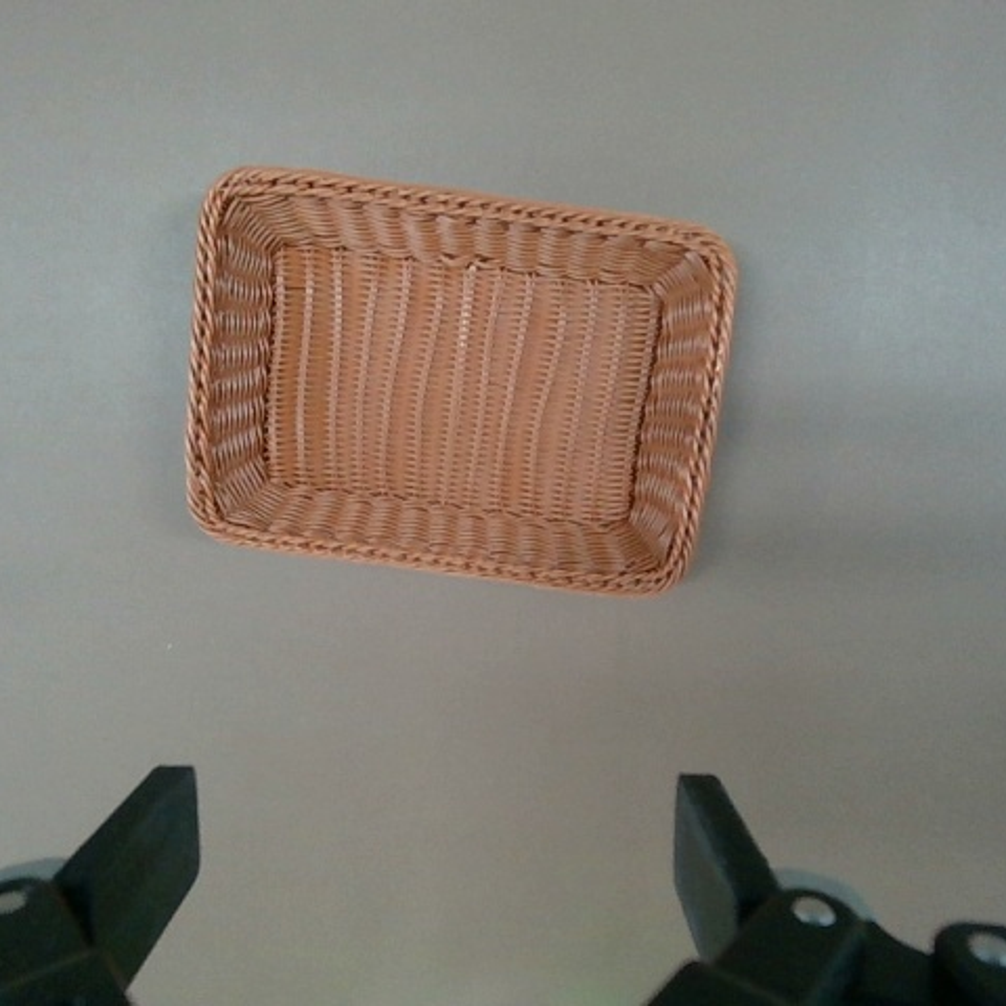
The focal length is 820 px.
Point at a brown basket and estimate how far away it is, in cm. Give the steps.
Location: (451, 382)
Endpoints: (194, 347), (715, 417)
Span in the image = √((715 - 194)² + (417 - 347)²) = 526 px
True span ≈ 34.4 cm
Distance = focal length · true span / span in the image = 820 · 34.4 / 526 = 53.6 cm
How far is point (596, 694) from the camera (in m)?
0.636
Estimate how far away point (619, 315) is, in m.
0.577
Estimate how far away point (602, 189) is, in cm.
56.6
